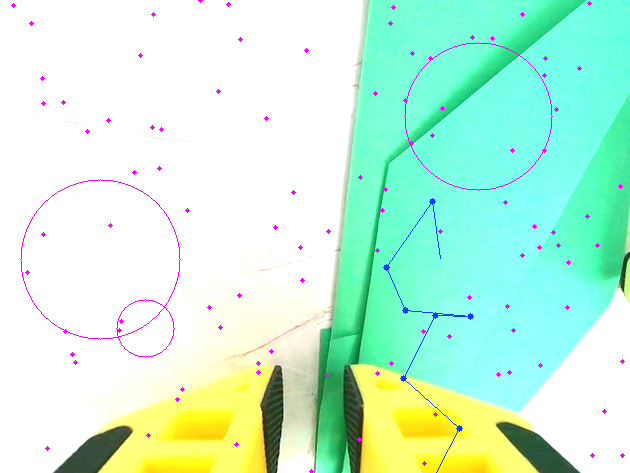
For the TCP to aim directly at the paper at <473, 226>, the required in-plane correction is 39 millimeters to the right and 34 millimeters up.
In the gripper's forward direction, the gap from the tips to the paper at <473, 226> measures 17 millimeters.
